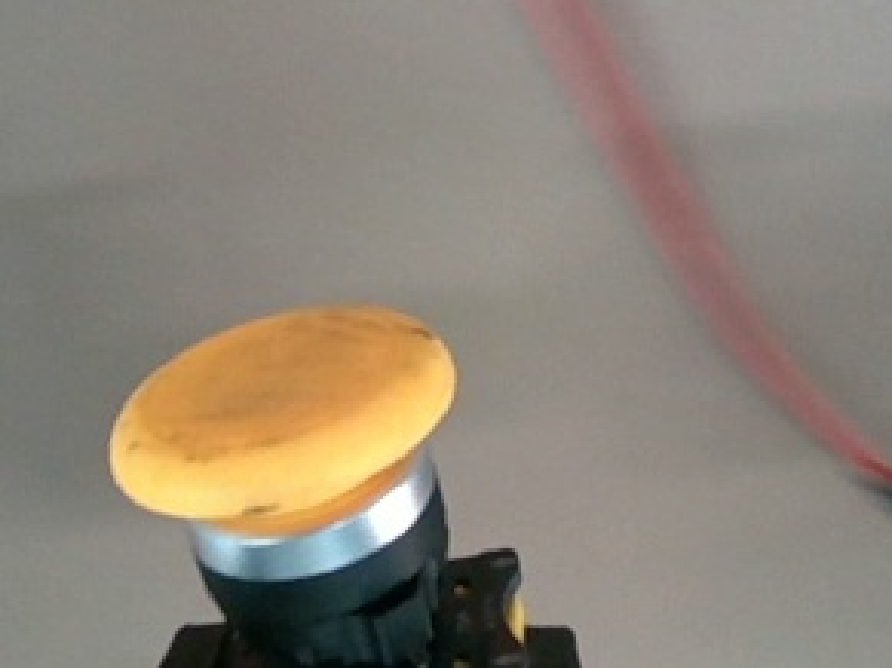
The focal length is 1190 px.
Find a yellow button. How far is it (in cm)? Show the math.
Pixel: (289, 415)
Edges: (118, 419), (439, 419)
Size in the image = 439 − 118 = 321 px
Actual size ≈ 3.7 cm
Depth = focal length × actual size ÷ size in the image = 1190 × 3.7 ÷ 321 = 13.7 cm
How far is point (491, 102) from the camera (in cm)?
24.4
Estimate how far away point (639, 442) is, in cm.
27.5
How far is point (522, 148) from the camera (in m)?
0.25
